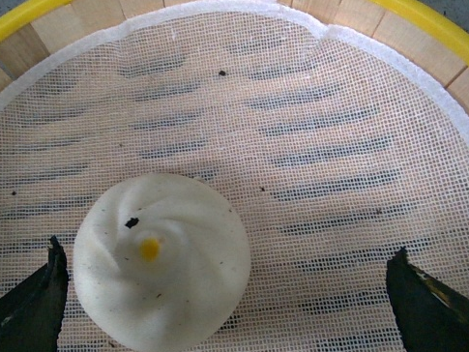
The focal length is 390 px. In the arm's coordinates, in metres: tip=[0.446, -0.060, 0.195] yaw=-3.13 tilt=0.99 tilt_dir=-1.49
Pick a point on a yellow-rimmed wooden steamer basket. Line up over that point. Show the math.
Yellow-rimmed wooden steamer basket: pixel (93, 3)
Where the gripper would land: (222, 280)
Offset right in the image ≈ -0.048 m
Offset up in the image ≈ 0.104 m
Image right, in the arm's axes = (cos(yaw), sin(yaw)) = (cos(-3.13), sin(-3.13)) = (-1.000, -0.012)
Image up, in the arm's axes = (-sin(yaw), cos(yaw)) = (0.012, -1.000)
Move = offset right × image right + offset up × image up = -0.048 × (-1.000, -0.012) + 0.104 × (0.012, -1.000) = (0.049, -0.103) m
Target = tip + move = (0.446, -0.060) + (0.049, -0.103) = (0.495, -0.163) m
Distance to move = √(0.049² + (-0.103)²) = 0.114 m
Lined up already (within 0.02 m)? 0.114 ≥ 0.02, so no
